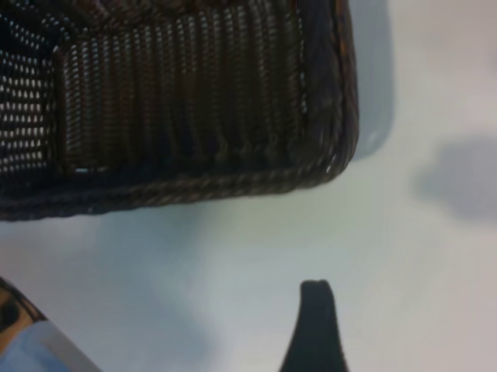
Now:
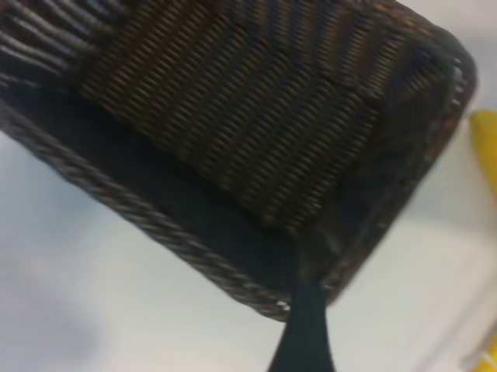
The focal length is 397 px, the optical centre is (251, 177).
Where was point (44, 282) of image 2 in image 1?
[146, 290]
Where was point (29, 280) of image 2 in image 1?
[133, 288]
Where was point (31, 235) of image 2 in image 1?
[134, 247]
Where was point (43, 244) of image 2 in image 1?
[144, 255]
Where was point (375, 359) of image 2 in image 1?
out of view
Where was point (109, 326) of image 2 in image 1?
[206, 333]
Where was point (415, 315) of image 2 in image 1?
out of view
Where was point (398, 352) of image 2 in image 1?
out of view
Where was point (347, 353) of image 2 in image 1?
out of view
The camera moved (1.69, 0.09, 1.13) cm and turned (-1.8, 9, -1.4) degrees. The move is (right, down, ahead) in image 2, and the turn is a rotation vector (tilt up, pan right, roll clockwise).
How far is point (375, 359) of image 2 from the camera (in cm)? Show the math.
In image 1: out of view, so can't triangulate
Depth by eye ≈ 28.0 cm
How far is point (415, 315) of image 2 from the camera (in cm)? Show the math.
In image 1: out of view, so can't triangulate
Depth by eye ≈ 28.7 cm
